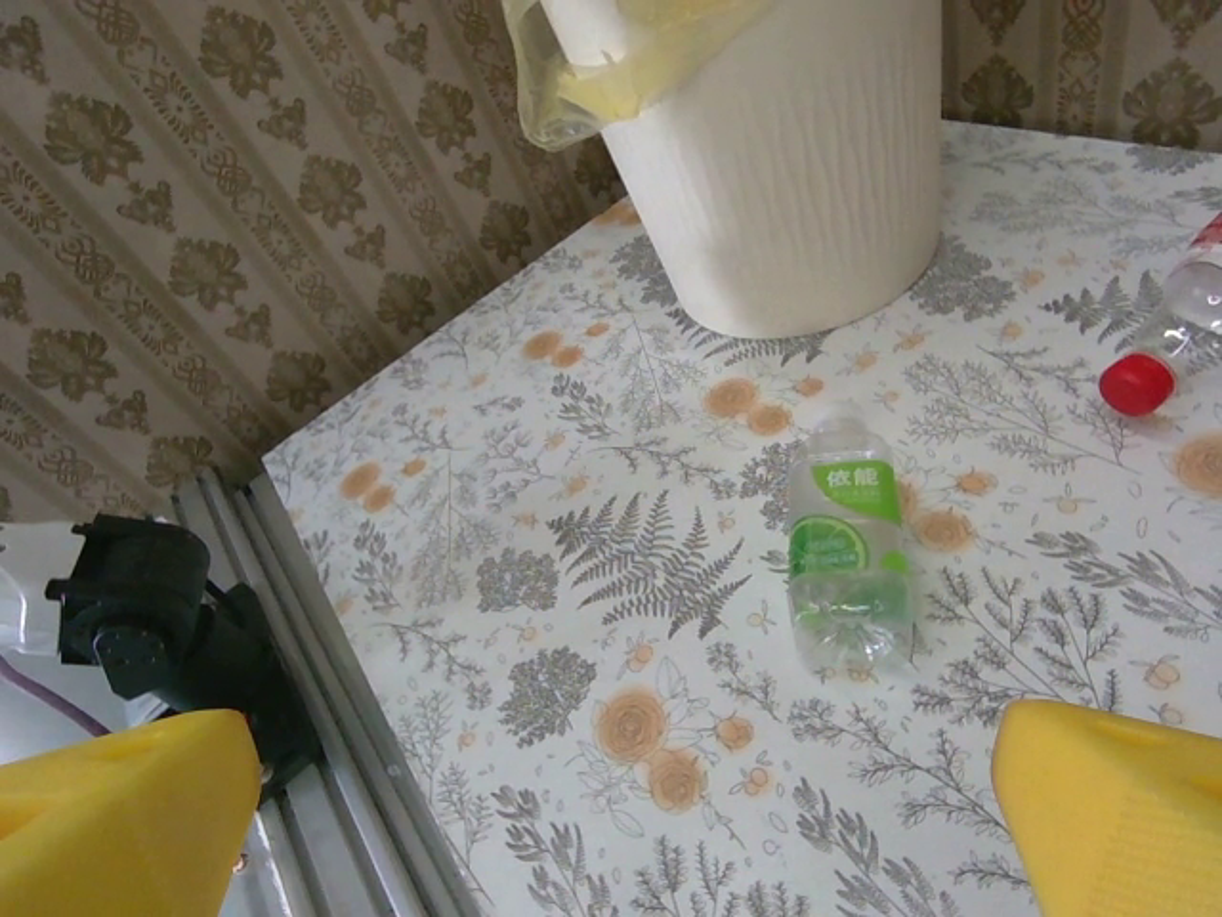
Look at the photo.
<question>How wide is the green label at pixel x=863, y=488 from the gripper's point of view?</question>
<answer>Approximately 1.5 inches</answer>
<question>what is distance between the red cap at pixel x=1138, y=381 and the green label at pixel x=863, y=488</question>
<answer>Approximately 6.3 inches</answer>
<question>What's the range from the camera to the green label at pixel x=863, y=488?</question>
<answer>Approximately 15.2 inches</answer>
